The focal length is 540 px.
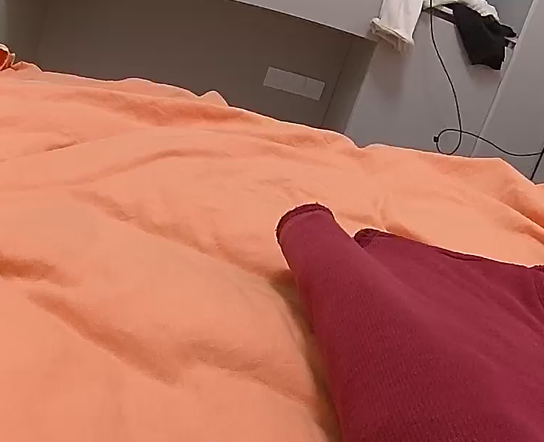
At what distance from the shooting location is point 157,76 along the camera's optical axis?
2.219 m

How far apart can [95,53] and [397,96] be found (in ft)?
4.174

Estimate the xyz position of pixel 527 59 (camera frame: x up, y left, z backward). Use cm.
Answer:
(61.8, -87.1, -174.4)

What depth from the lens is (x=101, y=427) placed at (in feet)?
0.487

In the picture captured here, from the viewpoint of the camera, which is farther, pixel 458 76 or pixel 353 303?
pixel 458 76

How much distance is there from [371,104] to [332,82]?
1.685 feet

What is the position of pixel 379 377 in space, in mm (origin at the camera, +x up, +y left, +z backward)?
(-45, -31, -149)

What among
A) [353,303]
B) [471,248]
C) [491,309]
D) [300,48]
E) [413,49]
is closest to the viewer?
[353,303]

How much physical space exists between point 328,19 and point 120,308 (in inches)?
65.57

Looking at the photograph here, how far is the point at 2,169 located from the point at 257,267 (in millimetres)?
203

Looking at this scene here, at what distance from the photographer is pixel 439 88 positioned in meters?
1.779

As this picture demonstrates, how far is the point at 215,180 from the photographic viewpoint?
410mm

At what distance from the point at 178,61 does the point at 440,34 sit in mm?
1065

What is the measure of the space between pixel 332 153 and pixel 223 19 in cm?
171.0

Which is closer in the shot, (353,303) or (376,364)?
(376,364)

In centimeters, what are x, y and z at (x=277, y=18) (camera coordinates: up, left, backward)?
(84.3, 1.4, -215.8)

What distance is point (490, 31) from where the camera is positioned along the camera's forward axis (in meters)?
1.710

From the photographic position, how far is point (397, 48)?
1.719 m

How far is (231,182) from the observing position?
1.362ft

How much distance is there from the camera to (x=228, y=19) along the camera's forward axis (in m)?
2.152

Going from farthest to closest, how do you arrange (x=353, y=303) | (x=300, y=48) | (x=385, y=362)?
(x=300, y=48) → (x=353, y=303) → (x=385, y=362)

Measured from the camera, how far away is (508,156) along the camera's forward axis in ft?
6.106

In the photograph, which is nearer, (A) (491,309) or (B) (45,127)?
(A) (491,309)
